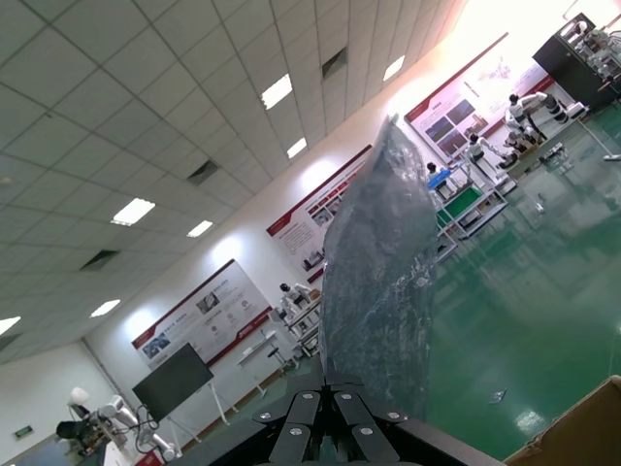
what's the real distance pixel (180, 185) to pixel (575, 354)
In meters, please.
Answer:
5.48
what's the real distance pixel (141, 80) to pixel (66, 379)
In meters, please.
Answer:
6.48
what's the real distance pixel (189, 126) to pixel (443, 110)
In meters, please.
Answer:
5.30
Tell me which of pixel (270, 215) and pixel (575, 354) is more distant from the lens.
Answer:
pixel (270, 215)
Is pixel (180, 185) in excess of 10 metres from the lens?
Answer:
no
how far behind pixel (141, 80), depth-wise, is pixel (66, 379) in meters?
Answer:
3.63
